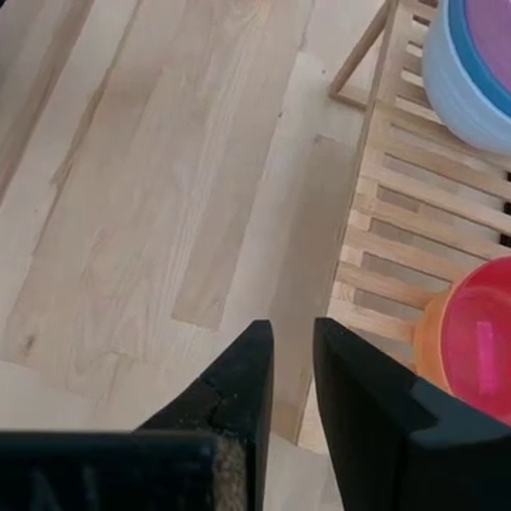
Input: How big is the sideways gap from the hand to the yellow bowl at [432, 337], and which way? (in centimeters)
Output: 10.5 cm right
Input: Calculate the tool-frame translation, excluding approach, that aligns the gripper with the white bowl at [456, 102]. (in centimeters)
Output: 12.9 cm right, 4.5 cm up
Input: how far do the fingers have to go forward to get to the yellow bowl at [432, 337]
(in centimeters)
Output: about 15.4 cm
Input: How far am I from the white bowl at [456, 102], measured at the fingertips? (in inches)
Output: about 10.4 in
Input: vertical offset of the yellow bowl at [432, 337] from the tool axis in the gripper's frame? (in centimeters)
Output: 9.0 cm down
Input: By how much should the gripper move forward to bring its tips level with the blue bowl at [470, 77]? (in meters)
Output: about 0.211 m
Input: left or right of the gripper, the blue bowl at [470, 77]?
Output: right
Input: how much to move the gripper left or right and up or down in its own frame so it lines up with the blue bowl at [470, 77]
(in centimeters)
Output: 12.9 cm right, 6.1 cm up
